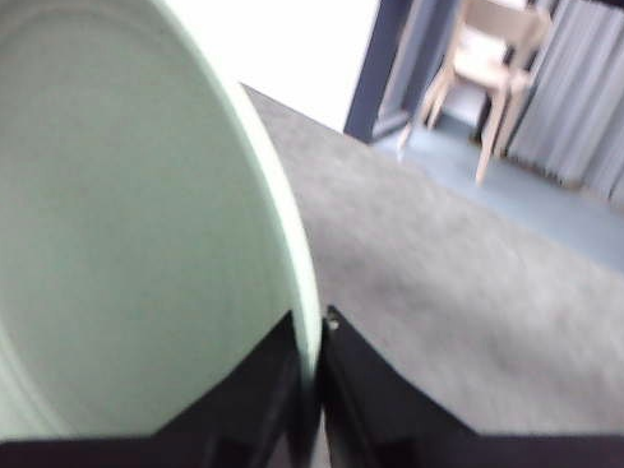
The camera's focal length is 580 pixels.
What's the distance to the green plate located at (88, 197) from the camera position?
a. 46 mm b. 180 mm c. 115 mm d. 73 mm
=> b
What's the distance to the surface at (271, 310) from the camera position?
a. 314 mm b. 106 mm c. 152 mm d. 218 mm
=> c
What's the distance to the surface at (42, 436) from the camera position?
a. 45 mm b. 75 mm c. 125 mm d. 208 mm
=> d
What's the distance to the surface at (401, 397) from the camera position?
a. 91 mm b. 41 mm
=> a
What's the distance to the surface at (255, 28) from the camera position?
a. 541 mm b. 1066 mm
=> b
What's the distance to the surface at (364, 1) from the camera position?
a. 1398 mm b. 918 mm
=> a
